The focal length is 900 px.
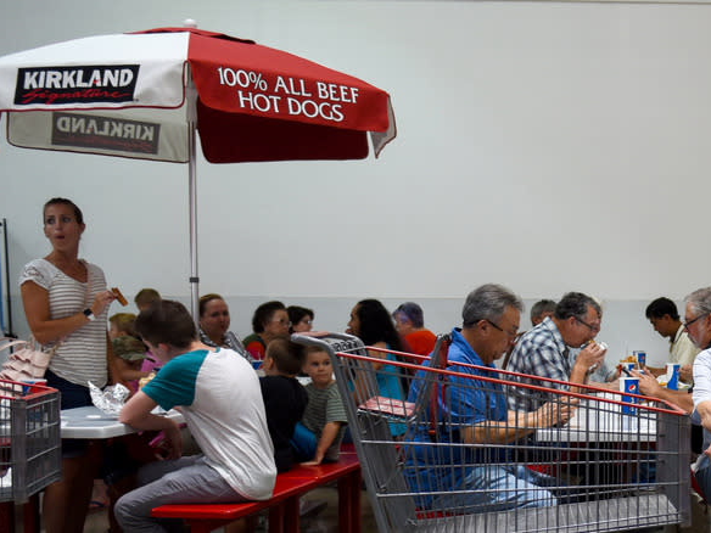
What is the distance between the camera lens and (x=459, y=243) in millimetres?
8746

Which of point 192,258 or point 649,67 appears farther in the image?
point 649,67

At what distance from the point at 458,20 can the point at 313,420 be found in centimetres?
541

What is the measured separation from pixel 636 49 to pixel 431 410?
269 inches

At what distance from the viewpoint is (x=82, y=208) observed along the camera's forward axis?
8.77m

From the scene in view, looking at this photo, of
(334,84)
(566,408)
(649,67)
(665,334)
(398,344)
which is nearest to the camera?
(566,408)

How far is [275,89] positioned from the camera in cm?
428

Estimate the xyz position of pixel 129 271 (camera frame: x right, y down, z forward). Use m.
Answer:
(-2.19, 0.05, 8.85)

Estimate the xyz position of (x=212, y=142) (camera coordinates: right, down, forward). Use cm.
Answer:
(-90, -77, 570)

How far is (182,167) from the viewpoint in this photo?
8844mm

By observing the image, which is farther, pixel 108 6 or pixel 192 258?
pixel 108 6

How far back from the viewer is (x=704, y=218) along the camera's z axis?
28.4ft

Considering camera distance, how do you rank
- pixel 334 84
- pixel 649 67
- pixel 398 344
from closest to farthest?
1. pixel 334 84
2. pixel 398 344
3. pixel 649 67

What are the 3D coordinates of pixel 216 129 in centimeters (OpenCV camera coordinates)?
(-87, -86, 568)

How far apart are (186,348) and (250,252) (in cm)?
526

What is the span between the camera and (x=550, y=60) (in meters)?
8.69

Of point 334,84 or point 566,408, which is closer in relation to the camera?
point 566,408

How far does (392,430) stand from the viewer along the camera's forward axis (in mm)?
3033

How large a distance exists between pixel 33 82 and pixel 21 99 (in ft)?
0.31

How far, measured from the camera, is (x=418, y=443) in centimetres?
281

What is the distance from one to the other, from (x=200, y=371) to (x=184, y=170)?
18.7 feet

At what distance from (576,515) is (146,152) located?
3866 millimetres

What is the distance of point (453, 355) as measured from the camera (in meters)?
3.42
